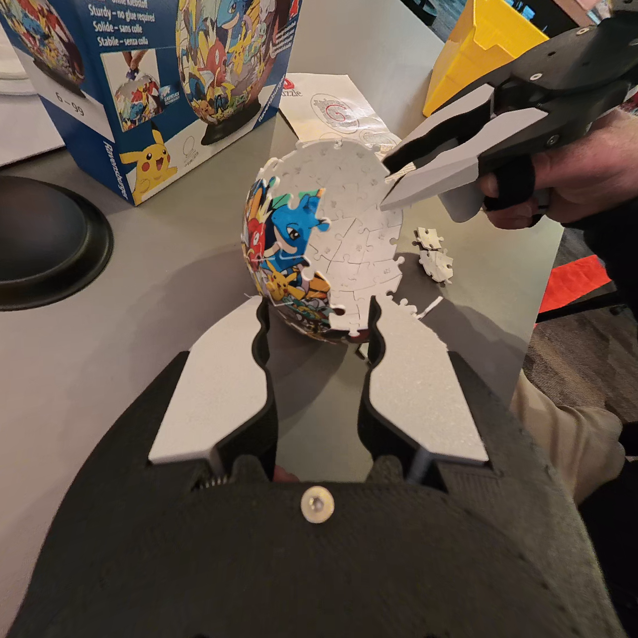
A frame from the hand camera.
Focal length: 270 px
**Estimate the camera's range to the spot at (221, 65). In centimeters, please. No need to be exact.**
about 18 centimetres

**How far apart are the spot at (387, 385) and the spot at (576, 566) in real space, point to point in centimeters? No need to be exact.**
about 5 centimetres

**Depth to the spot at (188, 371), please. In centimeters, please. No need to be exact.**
about 8 centimetres

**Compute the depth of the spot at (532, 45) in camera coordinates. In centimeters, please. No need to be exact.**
about 44 centimetres

